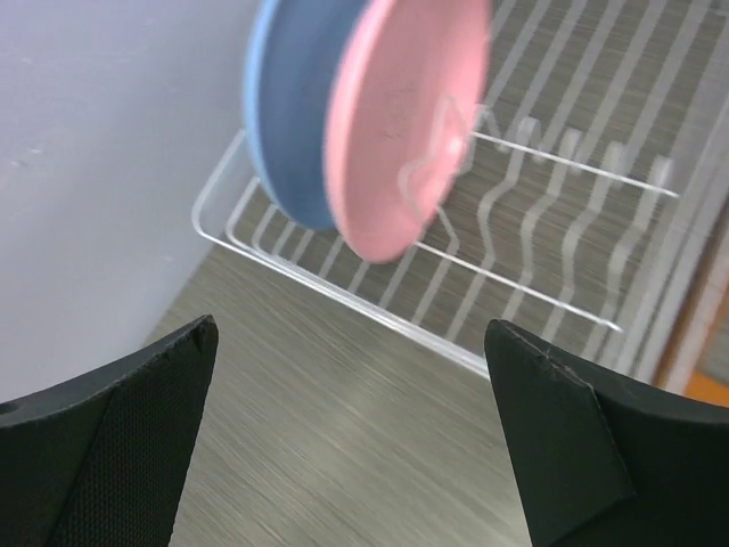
**Question:** Which should be considered farther from the gripper's fingertips, the pink plate near [399, 125] or the dish rack near [342, 294]?
**Answer:** dish rack

**Question:** Measured directly from the gripper's fingertips, is the light blue plate near [285, 114] at most 80 millimetres away?
**Answer:** no

